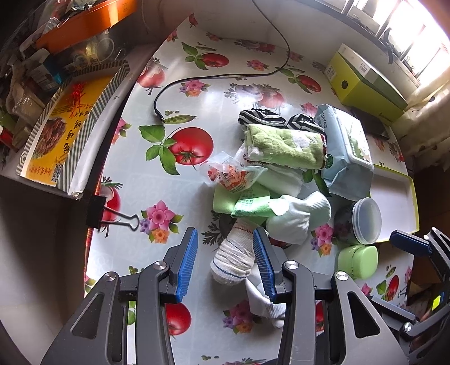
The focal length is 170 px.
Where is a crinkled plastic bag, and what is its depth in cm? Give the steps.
Position in the image: (221, 169)
Edge pixels: (203, 162), (254, 182)
Apparent size = sqrt((254 - 203)**2 + (182 - 162)**2) = 55 px
True size ~ 6.9 cm
Distance from the camera = focal length * true size / apparent size = 170 * 6.9 / 55 = 21.3 cm
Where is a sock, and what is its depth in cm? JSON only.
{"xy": [232, 264], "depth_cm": 17.5}
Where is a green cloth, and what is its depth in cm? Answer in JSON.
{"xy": [294, 148], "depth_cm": 20.3}
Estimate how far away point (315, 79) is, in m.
0.362
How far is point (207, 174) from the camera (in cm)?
22.3
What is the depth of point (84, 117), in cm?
25.8
